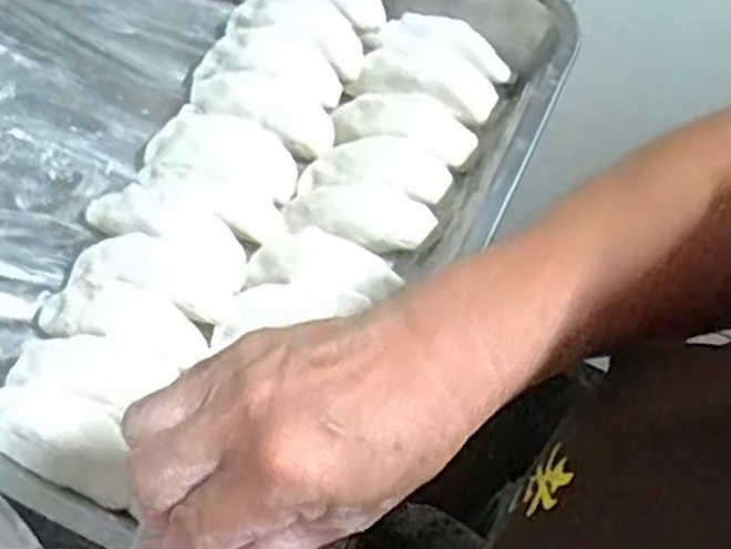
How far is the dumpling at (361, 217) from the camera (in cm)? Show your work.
Edges: (295, 197), (431, 234)
Physical span ≈ 7.8 cm
Span in the image = sqrt((431 - 295)^2 + (234 - 197)^2) = 141 px
Focal length ≈ 880 px
Distance = focal length * physical span / span in the image = 880 * 7.8 / 141 = 48.7 cm
